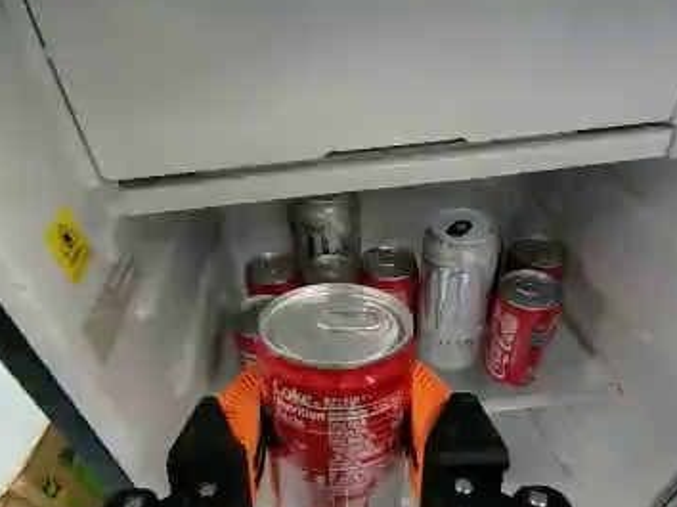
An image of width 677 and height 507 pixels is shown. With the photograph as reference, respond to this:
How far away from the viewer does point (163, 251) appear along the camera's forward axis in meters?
0.359

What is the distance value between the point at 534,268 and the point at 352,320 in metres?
0.318

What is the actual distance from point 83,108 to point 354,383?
0.627ft

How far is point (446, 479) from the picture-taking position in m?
0.123

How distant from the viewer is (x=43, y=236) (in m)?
0.211

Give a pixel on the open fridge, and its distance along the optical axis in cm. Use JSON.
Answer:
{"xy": [396, 35], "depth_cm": 22.8}

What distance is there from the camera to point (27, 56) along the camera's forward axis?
0.211 meters

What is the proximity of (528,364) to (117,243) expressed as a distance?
1.158ft

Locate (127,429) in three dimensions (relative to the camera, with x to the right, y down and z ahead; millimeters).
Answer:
(-127, 107, 266)

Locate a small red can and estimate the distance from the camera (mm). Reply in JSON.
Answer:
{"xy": [335, 473], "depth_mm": 154}

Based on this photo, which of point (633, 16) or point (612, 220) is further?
point (612, 220)

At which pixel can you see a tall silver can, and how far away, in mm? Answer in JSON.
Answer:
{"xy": [458, 289], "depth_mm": 394}

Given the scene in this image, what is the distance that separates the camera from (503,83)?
25.1 centimetres

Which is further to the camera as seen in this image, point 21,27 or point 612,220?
point 612,220

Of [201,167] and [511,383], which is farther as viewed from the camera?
[511,383]

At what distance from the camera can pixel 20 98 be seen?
20.6 centimetres

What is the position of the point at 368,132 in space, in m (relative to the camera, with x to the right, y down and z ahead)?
(0.017, -0.064, 0.258)

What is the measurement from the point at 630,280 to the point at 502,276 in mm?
105

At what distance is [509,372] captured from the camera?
0.419m

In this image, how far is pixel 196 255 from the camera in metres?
0.445
